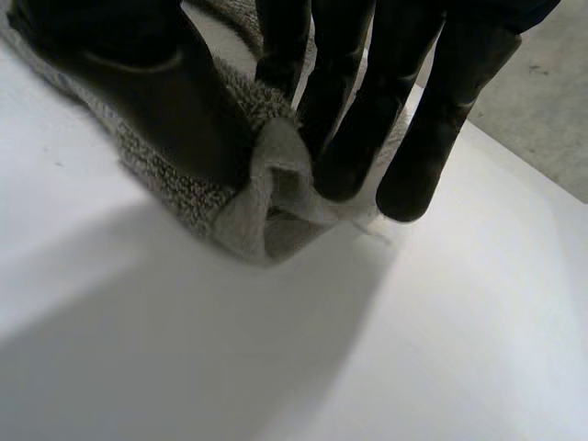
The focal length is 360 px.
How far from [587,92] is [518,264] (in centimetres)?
43.1

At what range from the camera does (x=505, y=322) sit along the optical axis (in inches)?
7.10

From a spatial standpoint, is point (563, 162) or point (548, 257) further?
point (563, 162)

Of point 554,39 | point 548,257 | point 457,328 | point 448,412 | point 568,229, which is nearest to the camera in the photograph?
point 448,412

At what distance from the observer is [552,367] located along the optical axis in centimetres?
17.5

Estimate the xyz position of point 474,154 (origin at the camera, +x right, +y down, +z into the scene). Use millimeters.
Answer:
(216, -74, 424)

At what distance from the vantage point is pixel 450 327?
0.518 ft

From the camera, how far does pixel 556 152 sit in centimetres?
54.8

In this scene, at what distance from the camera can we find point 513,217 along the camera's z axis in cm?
31.5

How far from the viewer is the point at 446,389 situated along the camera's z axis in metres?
0.13

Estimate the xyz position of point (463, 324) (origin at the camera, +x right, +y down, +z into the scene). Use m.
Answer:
(0.078, 0.049, 0.163)

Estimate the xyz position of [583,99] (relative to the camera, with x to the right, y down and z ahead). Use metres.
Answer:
(0.416, -0.167, 0.510)

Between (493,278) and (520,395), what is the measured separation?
0.07 metres

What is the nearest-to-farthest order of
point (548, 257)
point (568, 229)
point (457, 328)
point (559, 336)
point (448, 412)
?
point (448, 412)
point (457, 328)
point (559, 336)
point (548, 257)
point (568, 229)

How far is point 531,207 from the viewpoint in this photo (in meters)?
0.37

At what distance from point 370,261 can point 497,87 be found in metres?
0.53

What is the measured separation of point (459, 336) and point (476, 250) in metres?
0.08

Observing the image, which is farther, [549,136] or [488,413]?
[549,136]

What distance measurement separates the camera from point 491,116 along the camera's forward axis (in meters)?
0.57

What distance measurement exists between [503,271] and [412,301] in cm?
9.5

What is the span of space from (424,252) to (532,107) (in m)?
0.49

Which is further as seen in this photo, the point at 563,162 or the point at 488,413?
the point at 563,162

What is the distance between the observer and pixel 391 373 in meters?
0.13
